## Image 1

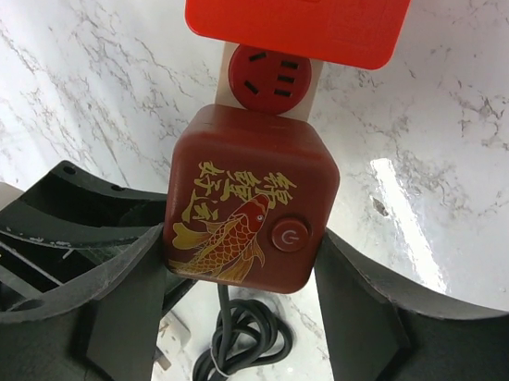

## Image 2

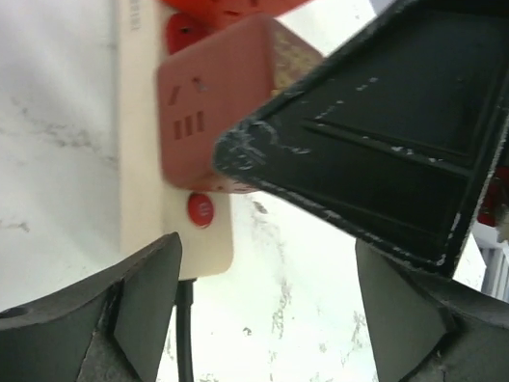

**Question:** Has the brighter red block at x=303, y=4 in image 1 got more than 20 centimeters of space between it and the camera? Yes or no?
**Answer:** no

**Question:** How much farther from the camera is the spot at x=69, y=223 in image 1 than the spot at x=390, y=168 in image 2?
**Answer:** 9.7 centimeters

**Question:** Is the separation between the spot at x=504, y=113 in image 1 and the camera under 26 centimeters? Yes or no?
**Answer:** yes

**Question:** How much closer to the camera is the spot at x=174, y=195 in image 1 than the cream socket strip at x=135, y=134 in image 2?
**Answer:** 5.2 centimeters

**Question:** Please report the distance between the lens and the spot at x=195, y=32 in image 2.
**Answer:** about 19.0 centimeters

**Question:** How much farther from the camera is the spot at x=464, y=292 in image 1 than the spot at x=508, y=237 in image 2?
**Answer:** 11.1 centimeters

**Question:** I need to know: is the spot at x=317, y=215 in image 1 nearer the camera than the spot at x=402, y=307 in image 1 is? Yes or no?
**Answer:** no

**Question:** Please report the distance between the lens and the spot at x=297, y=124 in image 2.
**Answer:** about 11.0 centimeters

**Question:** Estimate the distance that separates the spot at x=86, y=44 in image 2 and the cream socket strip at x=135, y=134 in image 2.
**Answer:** about 6.2 centimeters

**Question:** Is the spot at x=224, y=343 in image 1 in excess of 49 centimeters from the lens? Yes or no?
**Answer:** no

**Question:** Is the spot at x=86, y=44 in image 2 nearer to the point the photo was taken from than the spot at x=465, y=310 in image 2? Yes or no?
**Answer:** no

